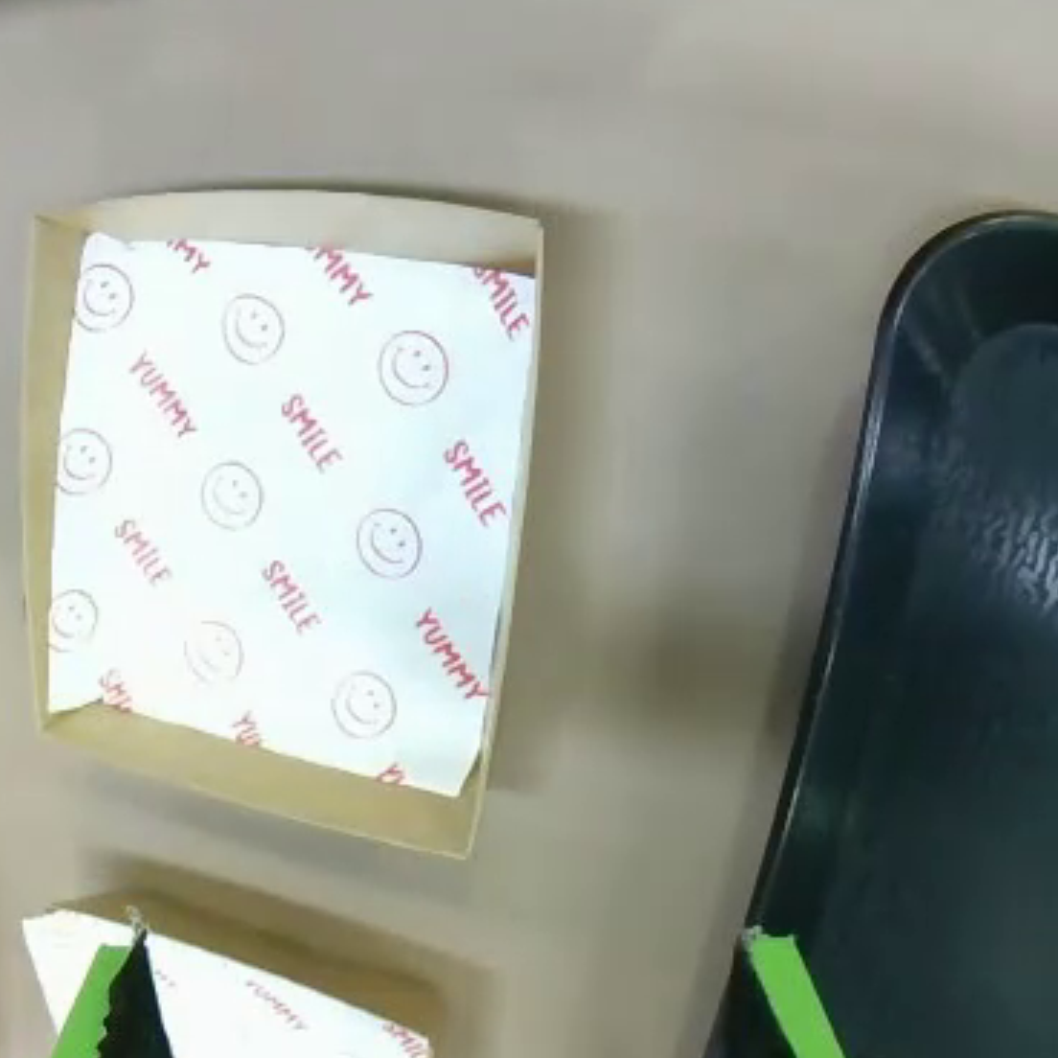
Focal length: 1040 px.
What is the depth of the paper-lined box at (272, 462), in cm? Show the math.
Actual size ≈ 14.9 cm
Edge pixels: (244, 802), (295, 195)
Size in pixels = sqrt((295 - 244)^2 + (802 - 195)^2) = 609 px
Depth = focal length * actual size / size in pixels = 1040 * 14.9 / 609 = 25.4 cm
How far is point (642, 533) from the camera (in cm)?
22.8
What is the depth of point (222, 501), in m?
0.266
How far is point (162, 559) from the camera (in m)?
0.277
